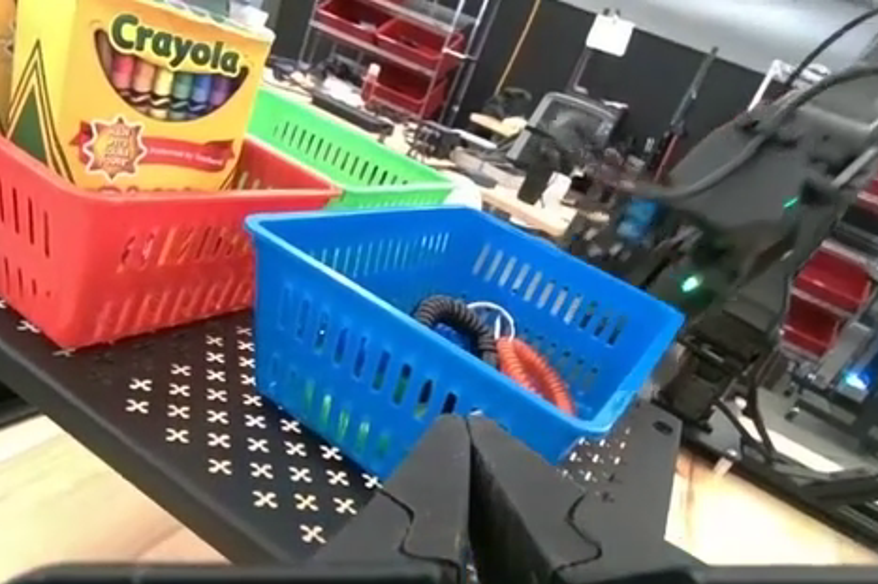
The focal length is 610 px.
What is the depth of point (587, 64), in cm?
406.5
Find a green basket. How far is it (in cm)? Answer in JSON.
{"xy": [320, 151], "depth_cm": 36.7}
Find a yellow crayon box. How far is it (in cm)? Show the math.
Location: (136, 68)
Opposite edges: (13, 83), (252, 106)
Apparent size = sqrt((252 - 13)^2 + (106 - 83)^2) = 240 px
Actual size ≈ 7.6 cm
Distance from the camera = focal length * actual size / apparent size = 610 * 7.6 / 240 = 19.3 cm
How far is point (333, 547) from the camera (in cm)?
6.3
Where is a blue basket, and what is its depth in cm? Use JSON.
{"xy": [361, 372], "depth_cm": 16.5}
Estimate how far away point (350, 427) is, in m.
0.177
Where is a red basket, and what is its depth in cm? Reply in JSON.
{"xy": [115, 265], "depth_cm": 16.9}
